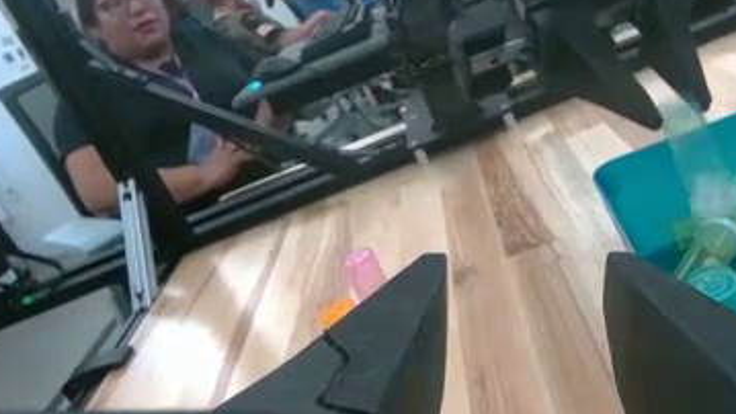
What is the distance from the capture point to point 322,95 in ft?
4.314

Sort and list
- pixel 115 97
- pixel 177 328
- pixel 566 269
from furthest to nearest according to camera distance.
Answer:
pixel 115 97 → pixel 177 328 → pixel 566 269

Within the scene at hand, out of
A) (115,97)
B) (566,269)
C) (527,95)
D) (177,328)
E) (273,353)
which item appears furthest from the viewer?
(115,97)

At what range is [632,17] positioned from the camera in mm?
367

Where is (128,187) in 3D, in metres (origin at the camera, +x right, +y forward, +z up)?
(-0.270, 0.809, 0.024)

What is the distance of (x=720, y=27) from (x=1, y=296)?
90.4 cm

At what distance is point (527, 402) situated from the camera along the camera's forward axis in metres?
0.350

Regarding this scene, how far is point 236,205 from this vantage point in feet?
2.747

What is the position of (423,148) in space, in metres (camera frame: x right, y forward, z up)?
(0.064, 0.746, 0.066)

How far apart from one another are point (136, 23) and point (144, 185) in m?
1.033

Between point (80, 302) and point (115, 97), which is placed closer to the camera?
point (115, 97)

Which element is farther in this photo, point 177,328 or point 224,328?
point 177,328

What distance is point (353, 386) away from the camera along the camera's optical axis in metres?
0.066

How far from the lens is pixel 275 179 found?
85.4cm

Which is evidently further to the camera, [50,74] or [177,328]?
[50,74]

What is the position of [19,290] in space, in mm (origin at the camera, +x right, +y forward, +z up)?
(-419, 886, -99)

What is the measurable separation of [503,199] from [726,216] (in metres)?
0.235

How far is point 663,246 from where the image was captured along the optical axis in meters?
0.403

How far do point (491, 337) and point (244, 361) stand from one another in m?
0.205

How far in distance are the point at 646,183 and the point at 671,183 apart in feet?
0.051

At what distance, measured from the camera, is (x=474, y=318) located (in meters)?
0.438

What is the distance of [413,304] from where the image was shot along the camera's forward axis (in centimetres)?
8.5

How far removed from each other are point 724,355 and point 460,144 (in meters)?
0.687
